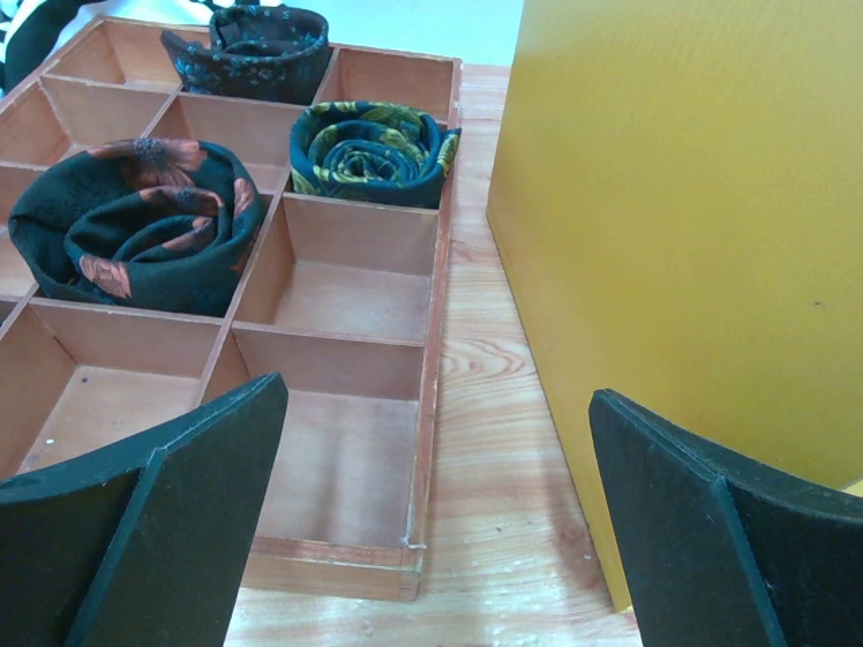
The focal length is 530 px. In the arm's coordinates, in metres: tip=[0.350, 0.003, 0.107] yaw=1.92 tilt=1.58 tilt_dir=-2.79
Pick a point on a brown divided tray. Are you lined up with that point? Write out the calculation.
Brown divided tray: at (337, 309)
Spot straight below the gripper: (428, 470)
Offset right in the image ≈ -0.051 m
Offset up in the image ≈ 0.107 m
Image right, in the arm's axes = (cos(yaw), sin(yaw)) = (cos(1.92), sin(1.92)) = (-0.342, 0.940)
Image up, in the arm's axes = (-sin(yaw), cos(yaw)) = (-0.940, -0.342)
Move = offset right × image right + offset up × image up = -0.051 × (-0.342, 0.940) + 0.107 × (-0.940, -0.342) = (-0.083, -0.085) m
Target = tip + move = (0.350, 0.003) + (-0.083, -0.085) = (0.267, -0.082) m
Distance to move = √((-0.083)² + (-0.085)²) = 0.119 m
Lined up (within 0.02 m)? 0.119 ≥ 0.02, so no
